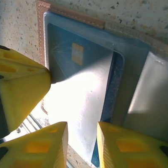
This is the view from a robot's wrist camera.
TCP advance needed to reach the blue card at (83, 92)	0.011 meters
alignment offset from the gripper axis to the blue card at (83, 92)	0.001 meters right / 0.018 meters up
